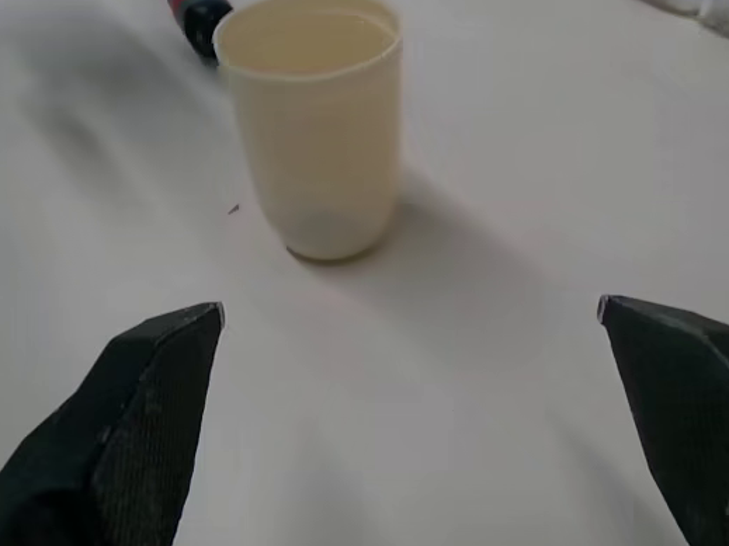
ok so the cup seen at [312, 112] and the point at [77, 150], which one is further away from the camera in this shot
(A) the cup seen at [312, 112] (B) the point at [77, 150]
B

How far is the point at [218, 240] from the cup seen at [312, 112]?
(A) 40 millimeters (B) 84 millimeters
B

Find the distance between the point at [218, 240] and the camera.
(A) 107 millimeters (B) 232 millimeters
B

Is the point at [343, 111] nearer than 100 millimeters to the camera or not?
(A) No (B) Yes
A

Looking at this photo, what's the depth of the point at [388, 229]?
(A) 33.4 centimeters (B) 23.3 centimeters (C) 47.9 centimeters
B

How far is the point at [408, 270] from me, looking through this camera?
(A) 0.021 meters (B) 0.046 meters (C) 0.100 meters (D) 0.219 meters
D

